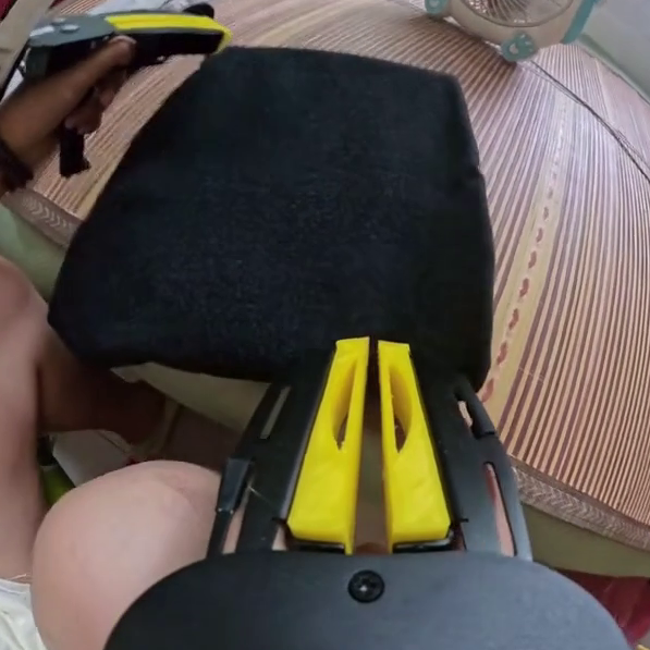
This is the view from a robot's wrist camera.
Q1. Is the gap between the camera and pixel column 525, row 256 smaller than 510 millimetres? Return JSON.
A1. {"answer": true}

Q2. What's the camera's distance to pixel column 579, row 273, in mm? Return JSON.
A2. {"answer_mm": 259}

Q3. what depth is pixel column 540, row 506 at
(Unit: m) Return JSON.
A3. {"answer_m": 0.195}

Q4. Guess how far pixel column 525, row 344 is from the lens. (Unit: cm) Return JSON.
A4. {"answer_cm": 23.8}

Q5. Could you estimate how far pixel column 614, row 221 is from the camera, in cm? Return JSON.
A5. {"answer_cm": 28.4}

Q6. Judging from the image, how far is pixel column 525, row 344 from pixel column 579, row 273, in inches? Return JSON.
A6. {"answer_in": 5.0}

